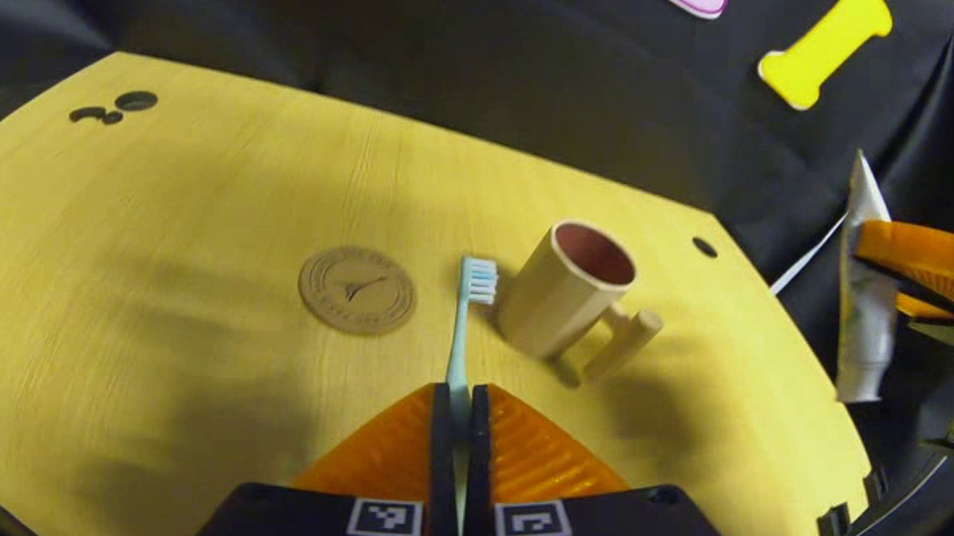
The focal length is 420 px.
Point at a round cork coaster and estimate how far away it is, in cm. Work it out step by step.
Pixel: (357, 290)
Edges: (299, 282), (416, 299)
Size in the image = sqrt((416 - 299)^2 + (299 - 282)^2) = 118 px
True size ≈ 9.2 cm
Distance from the camera = focal length * true size / size in the image = 420 * 9.2 / 118 = 32.7 cm
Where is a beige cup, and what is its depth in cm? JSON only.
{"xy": [563, 291], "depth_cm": 27.1}
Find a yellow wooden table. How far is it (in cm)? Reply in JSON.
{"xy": [123, 249], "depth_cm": 23.8}
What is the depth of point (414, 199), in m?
0.444
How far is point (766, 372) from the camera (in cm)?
39.4
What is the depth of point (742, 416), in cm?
31.9
